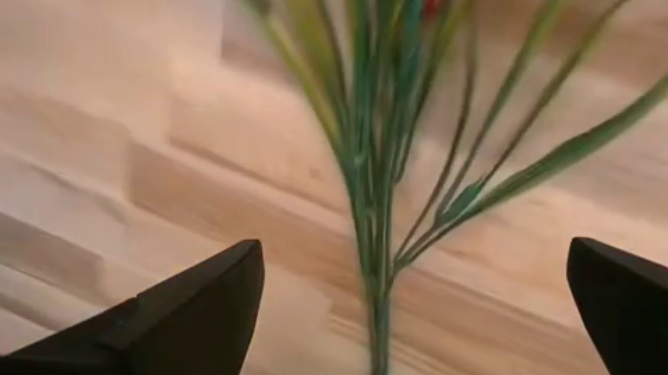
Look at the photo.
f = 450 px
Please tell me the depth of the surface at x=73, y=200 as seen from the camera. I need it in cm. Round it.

26

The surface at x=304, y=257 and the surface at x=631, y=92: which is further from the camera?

surface at x=304, y=257

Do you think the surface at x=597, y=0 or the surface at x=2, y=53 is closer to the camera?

surface at x=597, y=0

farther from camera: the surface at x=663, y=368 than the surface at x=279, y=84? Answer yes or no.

no

